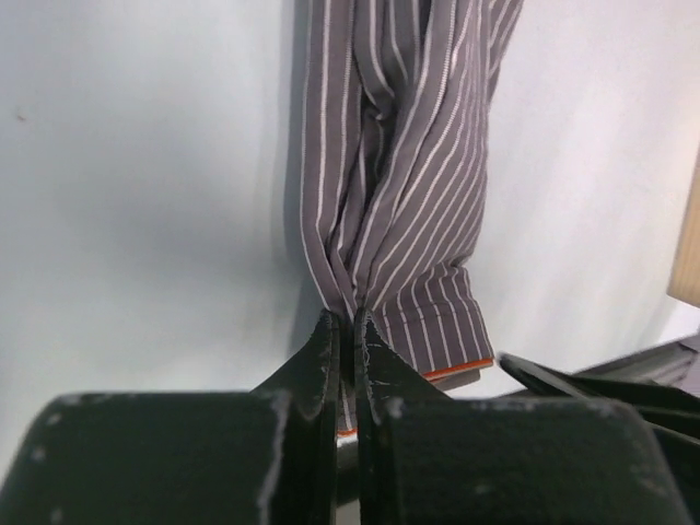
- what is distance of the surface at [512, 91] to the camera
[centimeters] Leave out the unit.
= 17.6
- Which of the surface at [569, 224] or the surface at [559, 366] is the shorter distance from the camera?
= surface at [569, 224]
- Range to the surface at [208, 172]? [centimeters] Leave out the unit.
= 11.7
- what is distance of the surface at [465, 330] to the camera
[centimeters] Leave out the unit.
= 16.7
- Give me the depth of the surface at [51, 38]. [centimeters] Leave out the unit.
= 8.7
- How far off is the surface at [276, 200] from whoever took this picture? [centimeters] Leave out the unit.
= 13.2
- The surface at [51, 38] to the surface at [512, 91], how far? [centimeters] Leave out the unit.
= 16.0
